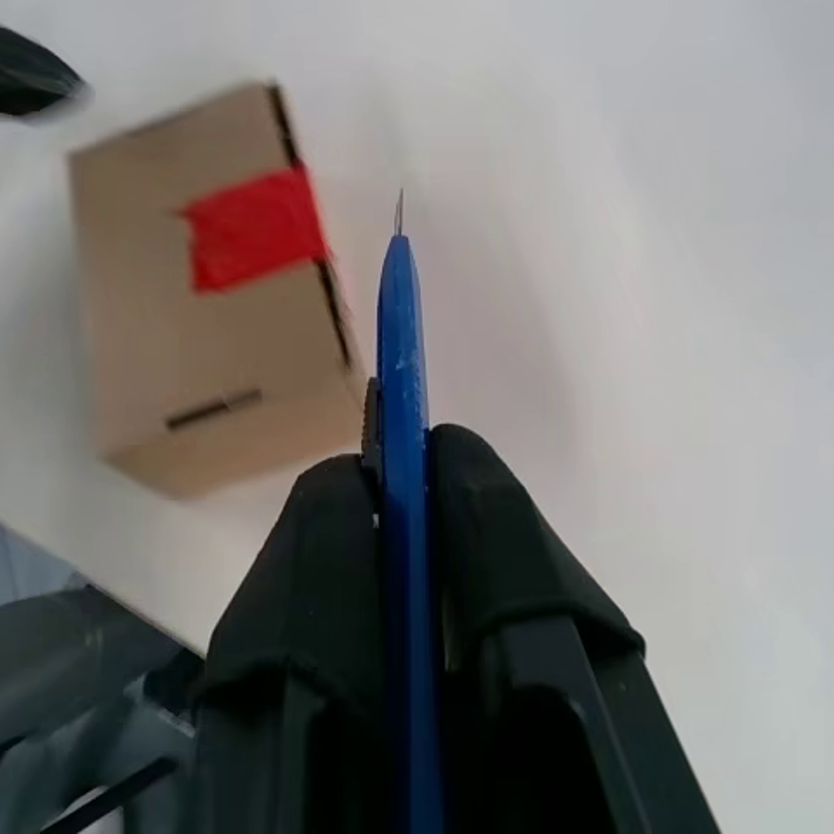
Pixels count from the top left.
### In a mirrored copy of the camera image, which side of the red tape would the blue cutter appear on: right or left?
left

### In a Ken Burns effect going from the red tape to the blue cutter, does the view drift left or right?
right

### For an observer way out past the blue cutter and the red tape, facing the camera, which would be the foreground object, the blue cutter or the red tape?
the red tape

